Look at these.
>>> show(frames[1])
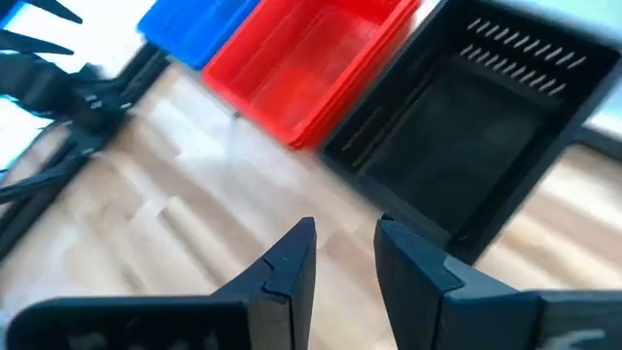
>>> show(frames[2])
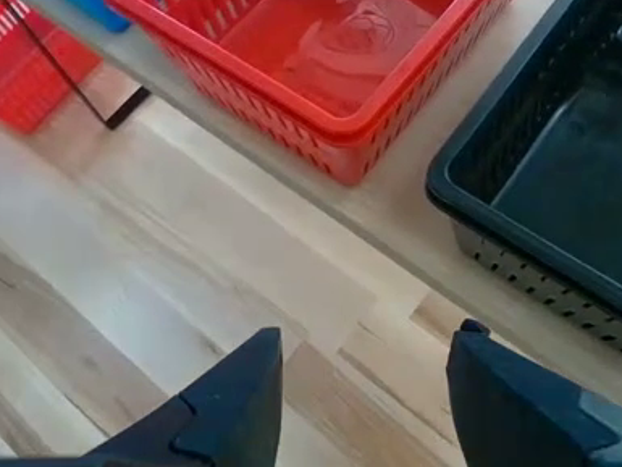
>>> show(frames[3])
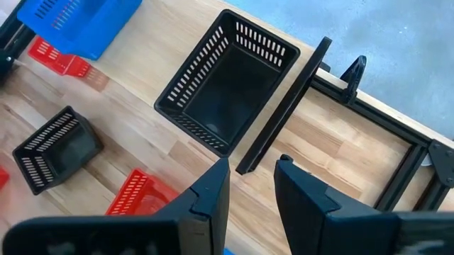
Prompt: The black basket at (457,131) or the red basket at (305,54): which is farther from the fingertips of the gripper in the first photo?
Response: red basket

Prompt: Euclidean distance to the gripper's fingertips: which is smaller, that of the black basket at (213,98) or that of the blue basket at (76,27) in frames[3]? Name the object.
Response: black basket

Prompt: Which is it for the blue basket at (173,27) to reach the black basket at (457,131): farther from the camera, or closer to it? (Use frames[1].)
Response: closer

